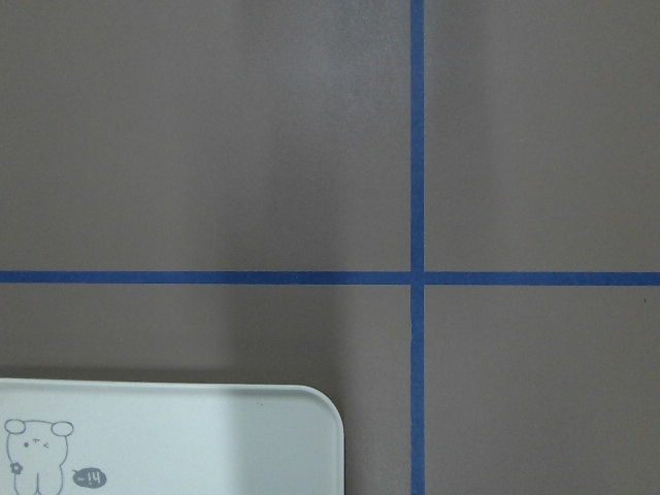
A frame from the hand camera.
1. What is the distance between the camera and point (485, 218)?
I'd estimate 36.1 centimeters.
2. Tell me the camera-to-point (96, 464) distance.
37.9 centimeters, roughly.
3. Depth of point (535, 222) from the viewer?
About 35.8 centimeters.
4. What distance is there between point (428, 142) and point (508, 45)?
Around 9.6 centimeters.
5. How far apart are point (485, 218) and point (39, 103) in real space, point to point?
I get 37.6 centimeters.
